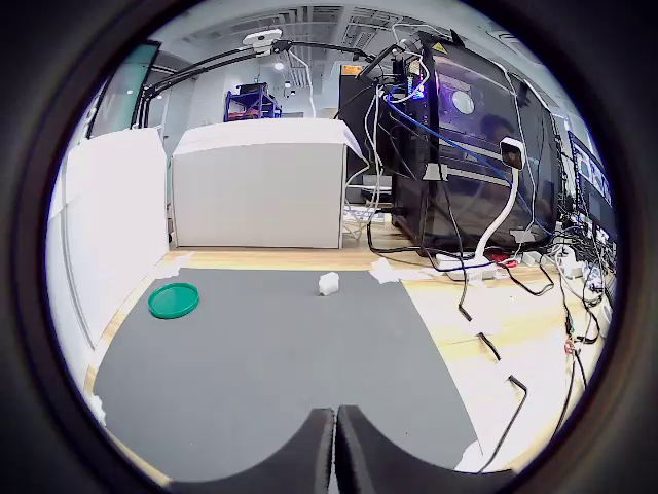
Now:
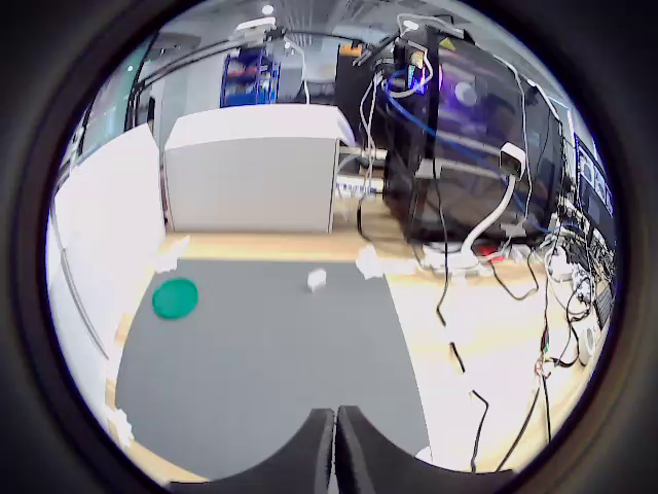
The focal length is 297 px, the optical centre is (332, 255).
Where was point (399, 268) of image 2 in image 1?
[414, 275]
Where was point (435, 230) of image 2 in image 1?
[447, 240]
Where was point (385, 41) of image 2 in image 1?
[383, 52]
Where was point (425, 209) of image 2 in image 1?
[435, 216]
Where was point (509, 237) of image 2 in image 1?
[519, 243]
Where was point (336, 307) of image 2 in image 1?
[352, 308]
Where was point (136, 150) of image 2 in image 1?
[142, 147]
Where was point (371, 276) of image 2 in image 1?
[386, 281]
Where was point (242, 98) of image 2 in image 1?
hidden
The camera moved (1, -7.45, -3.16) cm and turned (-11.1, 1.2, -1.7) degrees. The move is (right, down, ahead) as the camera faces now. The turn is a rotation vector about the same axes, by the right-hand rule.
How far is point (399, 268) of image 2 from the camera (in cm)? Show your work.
Same point in image 1: (414, 275)
Lens distortion: small
With the camera's turn undone = (414, 275) rotated by (11.1, -1.2, 1.7) degrees = (408, 220)
Shift in y = 220 − 268 = -48 px
Pixels from centre = 220 − 255 = -35 px
Depth = (focal length × move down − pixels from centre × move ahead) ÷ shift = (297 × (-7.45) − (-35) × (-3.16)) ÷ (-48) = (-2212.65 − 110.6) ÷ (-48) = -2323.25 ÷ (-48) = 48.4 cm
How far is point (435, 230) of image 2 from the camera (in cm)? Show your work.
Same point in image 1: (447, 240)
Lens distortion: too large to triangulate
Depth by eye ≈ 53.3 cm
